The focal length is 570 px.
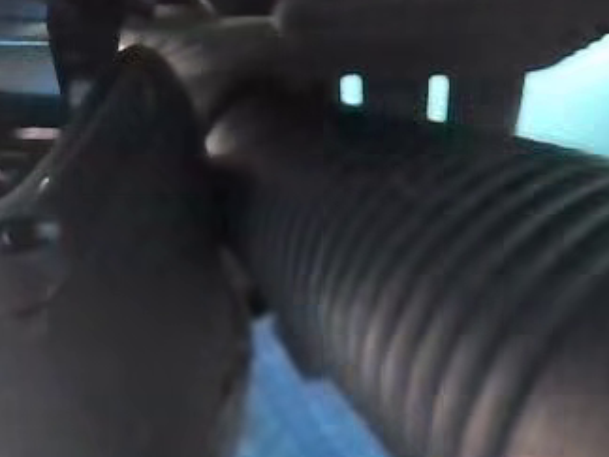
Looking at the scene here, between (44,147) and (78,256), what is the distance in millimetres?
11

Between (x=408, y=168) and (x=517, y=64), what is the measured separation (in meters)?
0.02

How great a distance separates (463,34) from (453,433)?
38 mm

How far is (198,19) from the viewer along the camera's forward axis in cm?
6.5

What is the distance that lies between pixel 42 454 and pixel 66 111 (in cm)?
3.7

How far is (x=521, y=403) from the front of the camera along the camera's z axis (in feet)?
0.14

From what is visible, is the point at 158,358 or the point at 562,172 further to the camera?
the point at 158,358

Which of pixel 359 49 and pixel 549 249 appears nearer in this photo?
pixel 549 249

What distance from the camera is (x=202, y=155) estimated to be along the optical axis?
7.3 cm

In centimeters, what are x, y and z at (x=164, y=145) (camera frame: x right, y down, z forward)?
(-1.5, -0.9, 6.2)

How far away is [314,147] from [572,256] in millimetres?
33

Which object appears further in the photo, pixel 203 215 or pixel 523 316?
pixel 203 215

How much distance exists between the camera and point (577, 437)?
0.04 meters

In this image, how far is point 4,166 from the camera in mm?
55

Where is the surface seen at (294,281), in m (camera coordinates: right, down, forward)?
(-0.001, 0.006, 0.065)

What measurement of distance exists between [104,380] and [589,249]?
0.158 ft

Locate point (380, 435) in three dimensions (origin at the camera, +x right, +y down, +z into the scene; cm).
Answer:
(0.7, 1.8, 4.8)

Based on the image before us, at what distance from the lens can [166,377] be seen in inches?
2.55

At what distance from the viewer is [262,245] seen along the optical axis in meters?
0.07

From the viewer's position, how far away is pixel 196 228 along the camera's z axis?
70 mm

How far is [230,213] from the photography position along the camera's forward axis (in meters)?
0.08
